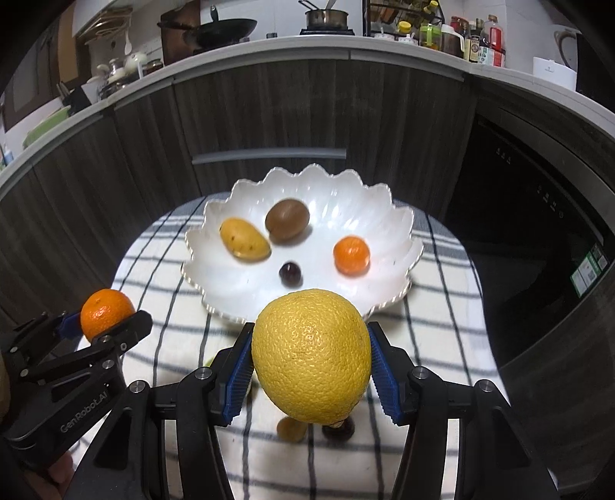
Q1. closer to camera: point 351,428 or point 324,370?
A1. Point 324,370.

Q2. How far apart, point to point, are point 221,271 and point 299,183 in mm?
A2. 187 millimetres.

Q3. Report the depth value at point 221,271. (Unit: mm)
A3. 293 millimetres.

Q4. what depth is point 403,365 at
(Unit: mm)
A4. 81 millimetres.

